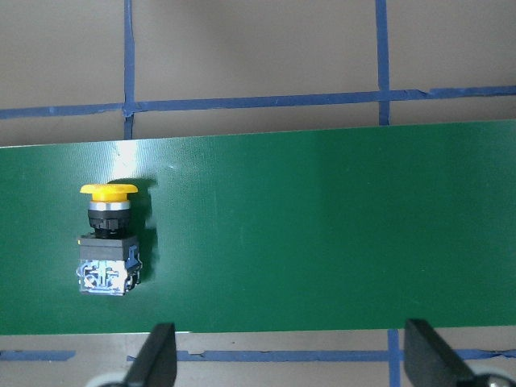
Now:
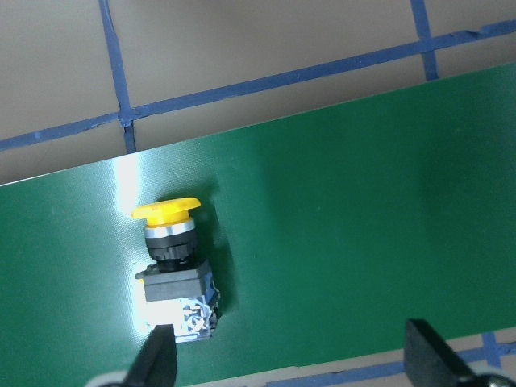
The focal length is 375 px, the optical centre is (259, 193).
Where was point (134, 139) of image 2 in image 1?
[131, 128]
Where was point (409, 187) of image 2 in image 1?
[338, 205]
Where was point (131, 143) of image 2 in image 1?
[128, 130]
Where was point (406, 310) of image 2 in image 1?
[318, 300]
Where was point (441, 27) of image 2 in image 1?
[398, 83]
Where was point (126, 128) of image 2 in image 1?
[127, 118]
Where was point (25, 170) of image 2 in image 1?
[35, 137]
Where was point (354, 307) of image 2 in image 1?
[278, 292]
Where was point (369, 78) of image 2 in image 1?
[333, 114]
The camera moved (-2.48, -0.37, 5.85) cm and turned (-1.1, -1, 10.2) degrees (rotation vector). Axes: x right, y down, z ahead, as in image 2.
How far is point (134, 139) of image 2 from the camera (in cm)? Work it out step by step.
In image 1: (131, 128)
Lens distortion: small
Without the rotation = (131, 128) rotated by (1.1, 1, -10.2) degrees = (128, 144)
Shift in x = 128 - 134 = -6 px, too small to triangulate
Estimated depth: about 30.8 cm
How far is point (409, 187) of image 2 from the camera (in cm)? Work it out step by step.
In image 1: (338, 205)
Lens distortion: small
Without the rotation = (338, 205) rotated by (1.1, 1, -10.2) degrees = (345, 183)
Shift in x = 345 - 409 = -64 px
Pixels from centre = 345 - 259 = 86 px
Depth = (focal length * move right - pixels from centre * move ahead) / shift = (375 * (-2.48) - 86 * 5.85) / (-64) = (-930 - 503.1) / (-64) = -1433.1 / (-64) = 22.4 cm
